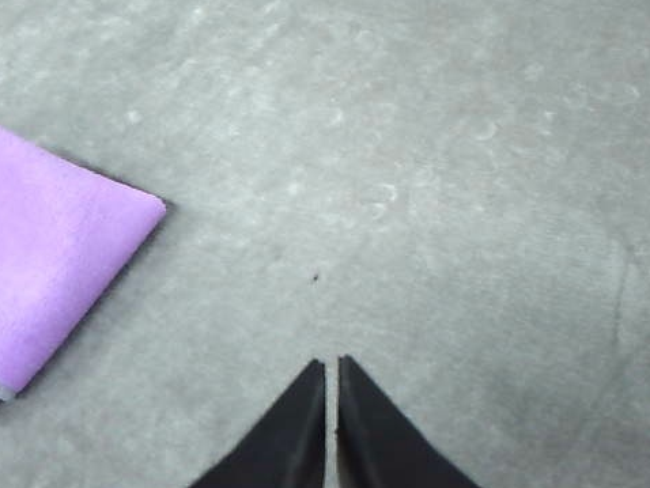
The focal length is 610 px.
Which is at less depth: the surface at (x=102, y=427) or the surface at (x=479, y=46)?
The surface at (x=102, y=427).
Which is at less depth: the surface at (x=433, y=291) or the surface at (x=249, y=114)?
The surface at (x=433, y=291).
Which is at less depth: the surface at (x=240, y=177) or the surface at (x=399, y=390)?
The surface at (x=399, y=390).
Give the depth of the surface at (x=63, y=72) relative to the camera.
41.9 centimeters.
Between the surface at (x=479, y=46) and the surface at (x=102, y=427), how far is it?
28.0 centimeters.
